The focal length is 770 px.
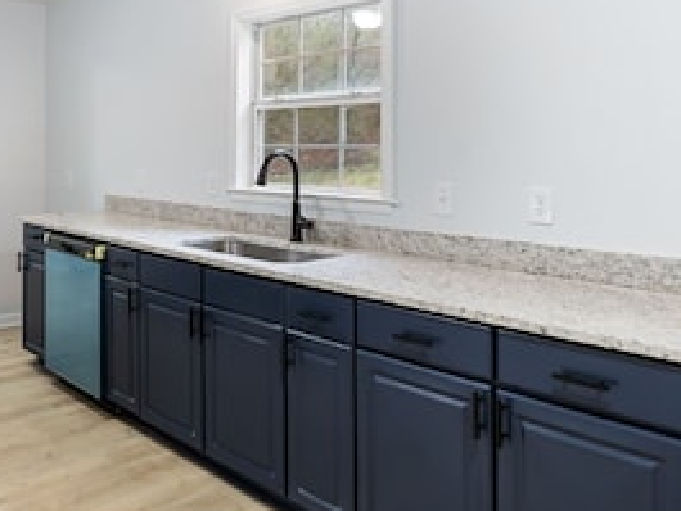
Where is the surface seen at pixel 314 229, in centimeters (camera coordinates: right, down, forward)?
(-13, -12, 344)

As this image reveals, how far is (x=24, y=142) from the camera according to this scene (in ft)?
16.6

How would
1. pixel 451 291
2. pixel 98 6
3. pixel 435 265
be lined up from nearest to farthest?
pixel 451 291 → pixel 435 265 → pixel 98 6

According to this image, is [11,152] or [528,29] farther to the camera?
[11,152]

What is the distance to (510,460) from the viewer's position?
7.26 ft

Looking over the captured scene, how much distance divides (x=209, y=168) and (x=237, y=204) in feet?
0.95

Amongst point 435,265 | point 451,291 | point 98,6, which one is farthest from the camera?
point 98,6

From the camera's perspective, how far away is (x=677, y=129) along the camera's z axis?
2.50 meters

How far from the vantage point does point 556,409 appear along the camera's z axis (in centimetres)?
211

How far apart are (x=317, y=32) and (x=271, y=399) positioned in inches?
66.5

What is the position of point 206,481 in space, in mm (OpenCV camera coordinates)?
(-533, 878, 3067)

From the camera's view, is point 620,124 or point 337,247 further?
point 337,247

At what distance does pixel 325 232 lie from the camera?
3.41m

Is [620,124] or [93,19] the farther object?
[93,19]

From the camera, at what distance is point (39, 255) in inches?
157

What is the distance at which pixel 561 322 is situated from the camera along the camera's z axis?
2098 millimetres

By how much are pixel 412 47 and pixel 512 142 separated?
0.55 m

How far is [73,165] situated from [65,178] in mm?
140

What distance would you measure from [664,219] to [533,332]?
0.69 metres

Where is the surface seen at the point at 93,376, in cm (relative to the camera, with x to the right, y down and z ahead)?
(-119, 59, 364)

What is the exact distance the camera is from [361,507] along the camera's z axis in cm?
256

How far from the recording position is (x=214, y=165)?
391 cm

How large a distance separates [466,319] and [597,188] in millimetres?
732
